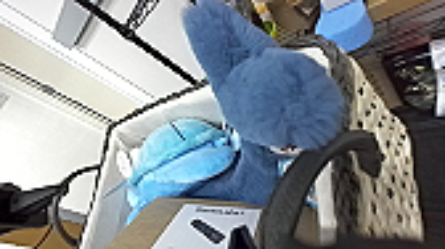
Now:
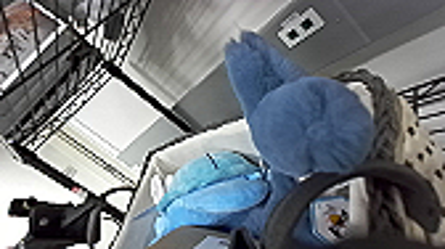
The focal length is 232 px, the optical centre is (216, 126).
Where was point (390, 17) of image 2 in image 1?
out of view
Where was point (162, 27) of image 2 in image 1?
out of view
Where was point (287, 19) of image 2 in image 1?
out of view
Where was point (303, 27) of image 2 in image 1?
out of view
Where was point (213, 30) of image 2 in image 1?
out of view
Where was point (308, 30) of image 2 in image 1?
out of view
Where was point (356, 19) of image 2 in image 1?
out of view
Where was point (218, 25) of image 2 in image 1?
out of view
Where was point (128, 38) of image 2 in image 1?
out of view
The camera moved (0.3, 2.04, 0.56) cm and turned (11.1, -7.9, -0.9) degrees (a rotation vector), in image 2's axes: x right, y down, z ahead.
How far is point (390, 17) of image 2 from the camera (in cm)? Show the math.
In image 1: out of view, so can't triangulate
Depth by eye: about 33.0 cm
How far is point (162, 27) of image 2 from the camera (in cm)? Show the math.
In image 1: out of view, so can't triangulate
Depth by eye: about 59.7 cm
